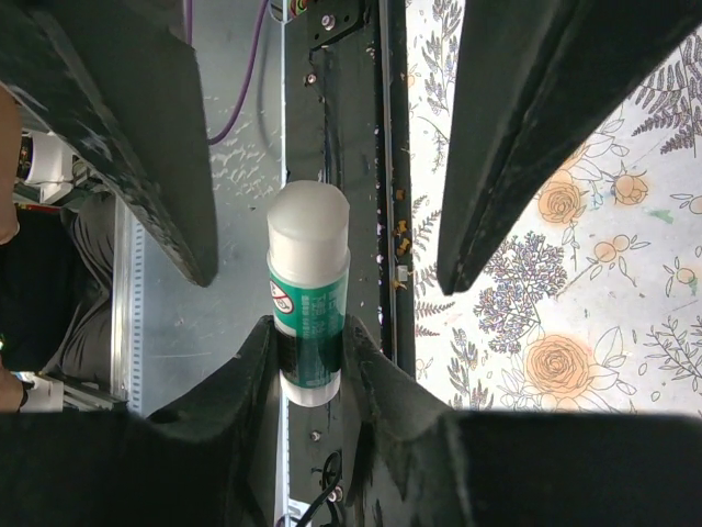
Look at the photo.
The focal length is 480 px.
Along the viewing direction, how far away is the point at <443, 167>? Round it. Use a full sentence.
Relative to the camera, the point at <443, 167> sits at a depth of 38 cm.
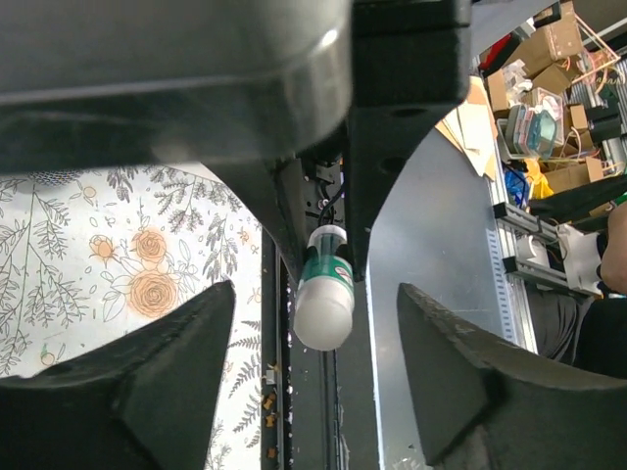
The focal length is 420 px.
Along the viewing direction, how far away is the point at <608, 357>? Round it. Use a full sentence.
Relative to the camera, the point at <608, 357> sits at a depth of 91 cm.
